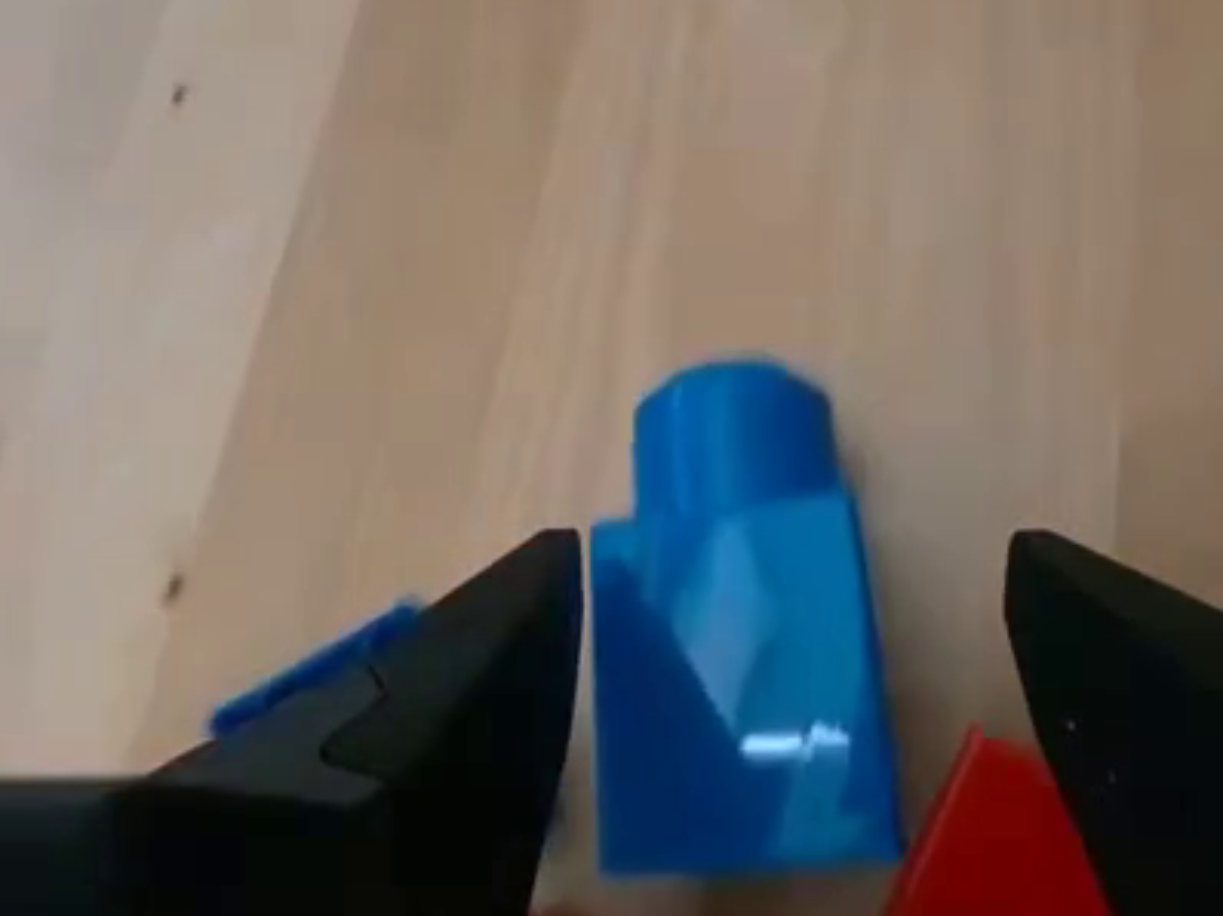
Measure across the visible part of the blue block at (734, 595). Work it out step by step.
Physical span ~ 5.8 cm
Endpoints: (721, 365), (751, 871)
Span in the image = sqrt((751 - 721)**2 + (871 - 365)**2) = 507 px
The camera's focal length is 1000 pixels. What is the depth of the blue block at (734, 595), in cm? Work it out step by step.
Depth = focal length * physical span / span in the image = 1000 * 5.8 / 507 = 11.4 cm
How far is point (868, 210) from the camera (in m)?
0.16
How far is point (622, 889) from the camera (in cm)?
13.2
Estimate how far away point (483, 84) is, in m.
0.18
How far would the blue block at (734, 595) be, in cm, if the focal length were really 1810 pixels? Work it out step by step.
Depth = focal length * physical span / span in the image = 1810 * 5.8 / 507 = 20.7 cm
